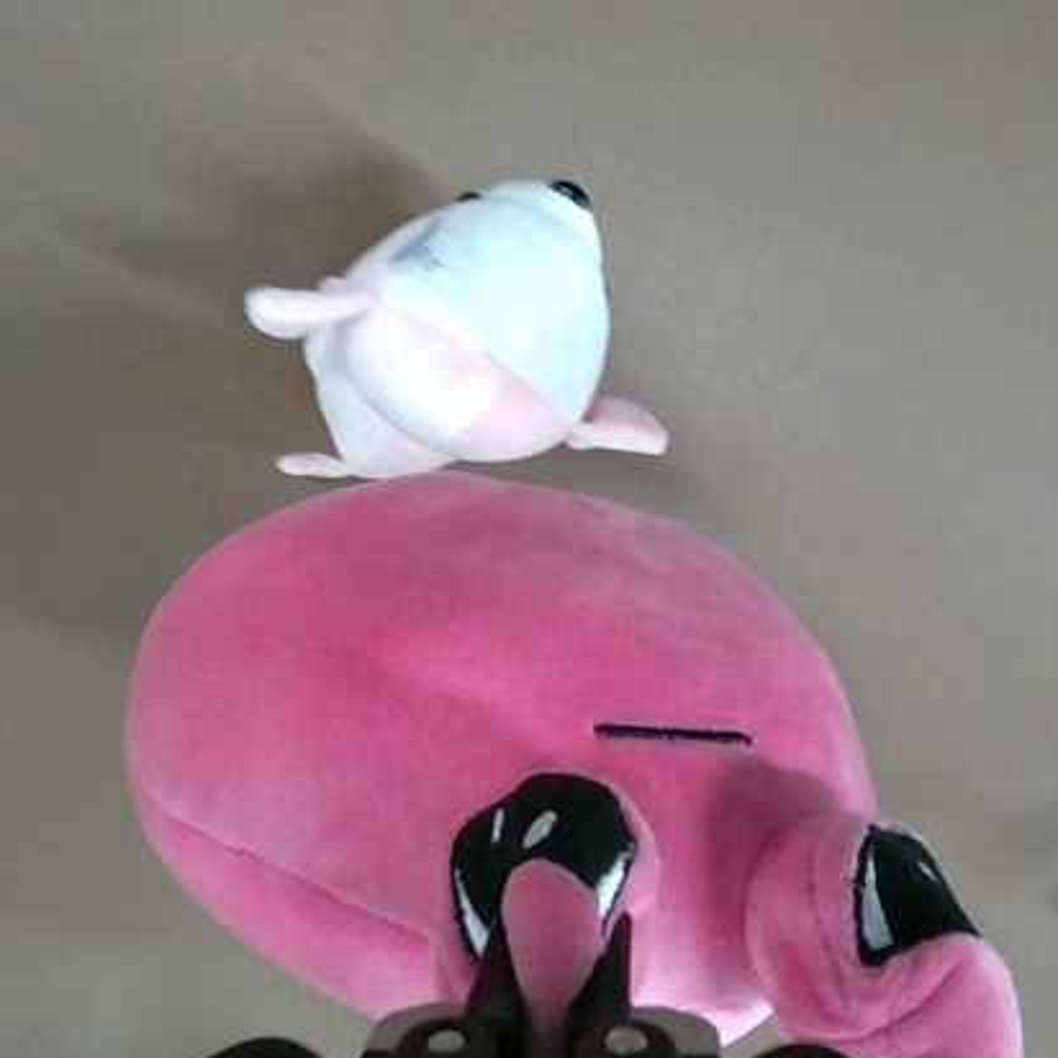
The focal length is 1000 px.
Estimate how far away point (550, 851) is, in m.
0.153
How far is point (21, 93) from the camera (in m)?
0.408
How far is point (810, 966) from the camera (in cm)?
16.5
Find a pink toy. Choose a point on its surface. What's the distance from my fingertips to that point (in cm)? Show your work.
Where the fingertips would meet: pixel (559, 1003), depth: about 16.4 cm
Pink toy: pixel (440, 704), depth: about 19.6 cm
Forward = object depth - fingertip depth = 19.6 - 16.4 = 3.2 cm
Right of the fingertips: about -2.5 cm
Down from the fingertips: about -4.7 cm
Straight-line distance = sqrt(forward^2 + right^2 + down^2) = sqrt(3.2^2 + (-2.5)^2 + (-4.7)^2) = 6.2 cm
